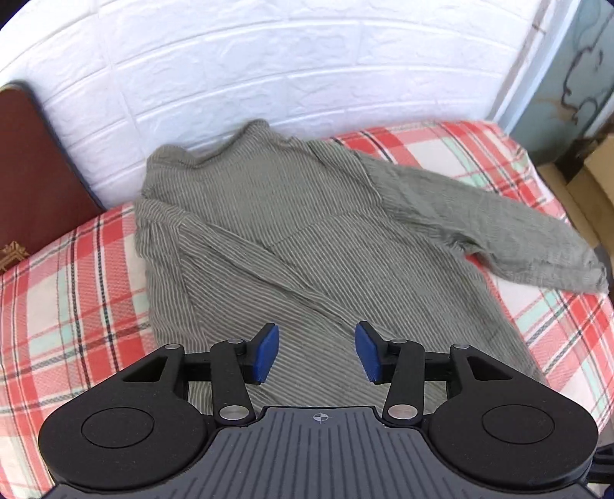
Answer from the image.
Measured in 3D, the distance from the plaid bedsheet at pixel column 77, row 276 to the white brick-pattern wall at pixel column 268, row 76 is 34.8 centimeters.
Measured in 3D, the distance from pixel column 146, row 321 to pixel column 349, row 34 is 41.2 centimeters.
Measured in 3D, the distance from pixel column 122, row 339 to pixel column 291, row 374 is 18.4 centimeters.
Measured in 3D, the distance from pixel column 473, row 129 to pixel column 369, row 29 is 27.8 centimeters.
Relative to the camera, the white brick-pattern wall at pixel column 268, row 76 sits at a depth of 30.1 centimeters.
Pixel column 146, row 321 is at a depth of 25.8 centimeters.
